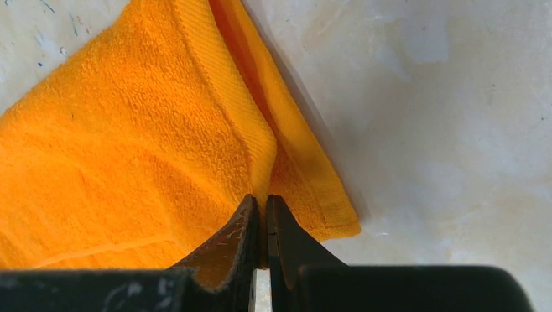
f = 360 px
Q: Q: distance between point column 148, row 59 and point column 80, row 160?
Options: 14.9 cm | 9.1 cm | 24.5 cm
A: 9.1 cm
Q: Let me check the distance from point column 219, row 78 to point column 300, row 189.
Options: 5.5 cm | 2.6 cm | 0.6 cm | 1.2 cm
A: 5.5 cm
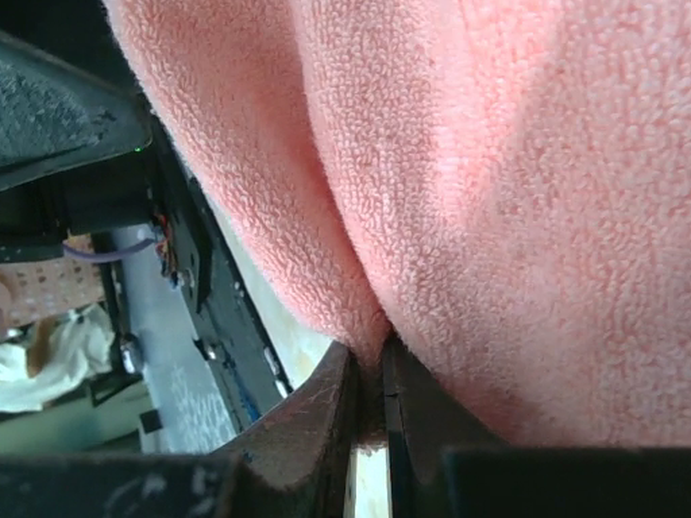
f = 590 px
Q: Q: distance between point column 518, row 3 and point column 298, row 351?
Options: 9.5 cm | 19.9 cm | 13.8 cm
A: 19.9 cm
Q: Let me check the distance from point column 431, row 416 to point column 213, row 228.
Options: 18.0 cm | 60.5 cm | 40.3 cm | 26.9 cm
A: 26.9 cm
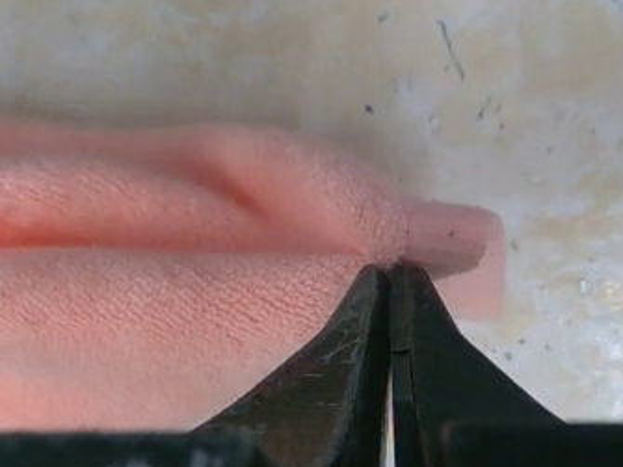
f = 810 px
Q: Q: distance between point column 47, row 36 and point column 371, row 188?
Options: 20.2 cm | 10.0 cm
A: 20.2 cm
Q: Let me check the distance from point column 157, row 330 to point column 181, row 464.
Options: 3.9 cm | 15.0 cm | 6.1 cm | 9.6 cm
A: 15.0 cm
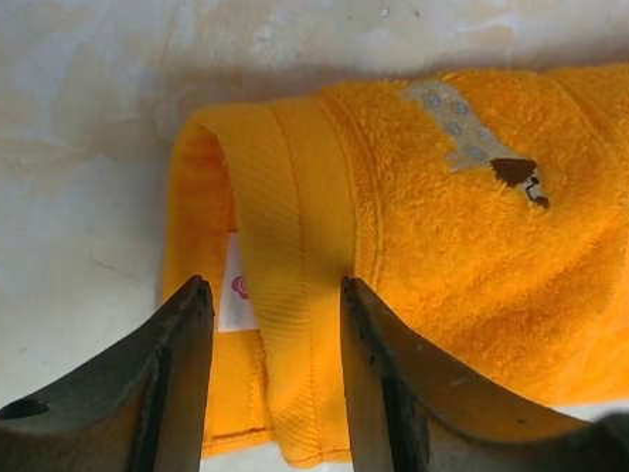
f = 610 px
Q: Q: distance between point column 463, row 67 and point column 377, row 165?
Options: 5.2 cm | 1.1 cm | 1.8 cm | 3.1 cm
A: 5.2 cm
Q: Let me check the distance from point column 316, row 278 to point column 486, row 338.
Options: 11.5 cm | 5.6 cm
A: 5.6 cm
